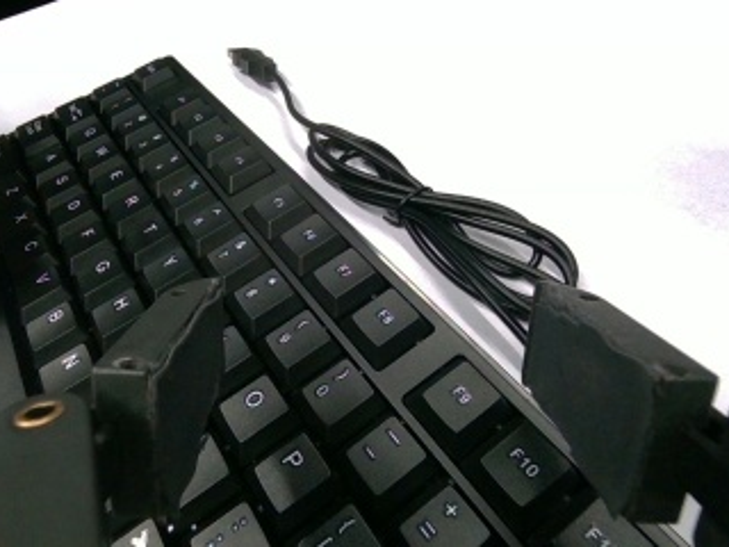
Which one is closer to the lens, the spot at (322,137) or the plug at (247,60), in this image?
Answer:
The spot at (322,137) sits closer.
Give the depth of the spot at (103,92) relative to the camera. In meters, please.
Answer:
0.220m or so.
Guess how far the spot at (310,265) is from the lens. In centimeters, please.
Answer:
That's 14.6cm.
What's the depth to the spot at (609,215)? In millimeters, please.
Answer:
About 172mm.
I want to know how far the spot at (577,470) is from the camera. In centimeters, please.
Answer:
10.5cm, roughly.
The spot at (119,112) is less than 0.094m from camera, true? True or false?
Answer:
false
